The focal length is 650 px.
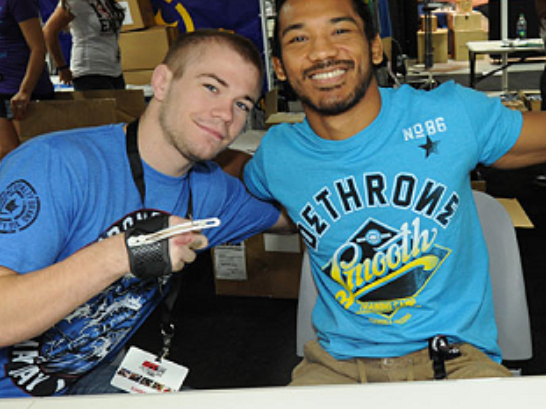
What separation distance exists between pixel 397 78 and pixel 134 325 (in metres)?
3.84

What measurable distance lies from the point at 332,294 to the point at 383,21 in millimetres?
3211

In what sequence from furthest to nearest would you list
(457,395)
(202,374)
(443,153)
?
(202,374) → (443,153) → (457,395)

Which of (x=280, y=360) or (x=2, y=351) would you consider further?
(x=280, y=360)

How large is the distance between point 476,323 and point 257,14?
181 inches

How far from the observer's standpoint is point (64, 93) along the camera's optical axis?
4.90m

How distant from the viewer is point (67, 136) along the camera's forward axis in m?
1.60

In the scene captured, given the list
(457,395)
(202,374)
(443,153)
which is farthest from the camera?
(202,374)

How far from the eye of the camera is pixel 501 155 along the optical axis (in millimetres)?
1571

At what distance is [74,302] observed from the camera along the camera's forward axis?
1.29m

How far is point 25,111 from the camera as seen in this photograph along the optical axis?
12.7ft

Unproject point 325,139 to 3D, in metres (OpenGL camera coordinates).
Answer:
(0.14, 0.16, -1.65)

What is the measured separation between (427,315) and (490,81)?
9027 mm

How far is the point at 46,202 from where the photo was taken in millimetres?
1450

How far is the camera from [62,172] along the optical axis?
1494 mm

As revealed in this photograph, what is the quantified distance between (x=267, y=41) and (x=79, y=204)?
469 cm

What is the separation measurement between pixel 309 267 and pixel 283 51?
56 cm

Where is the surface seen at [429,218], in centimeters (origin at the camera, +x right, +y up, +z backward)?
(37, -3, -151)

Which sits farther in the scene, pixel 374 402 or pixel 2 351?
pixel 2 351

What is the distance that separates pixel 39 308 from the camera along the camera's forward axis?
51.1 inches

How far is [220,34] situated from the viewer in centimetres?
167

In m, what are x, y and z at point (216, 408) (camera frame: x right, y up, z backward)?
(-0.08, -0.32, -1.06)
